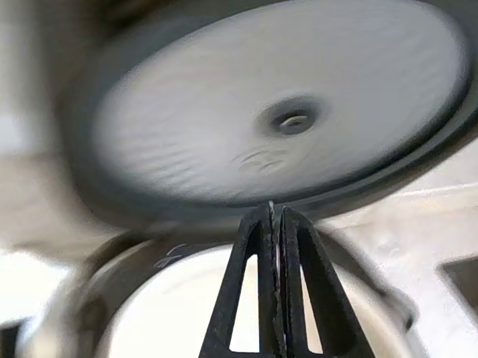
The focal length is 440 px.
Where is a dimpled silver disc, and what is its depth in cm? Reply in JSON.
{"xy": [360, 56], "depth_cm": 21.7}
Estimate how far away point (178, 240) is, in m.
0.384
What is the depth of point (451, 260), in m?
0.670
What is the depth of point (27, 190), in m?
0.427
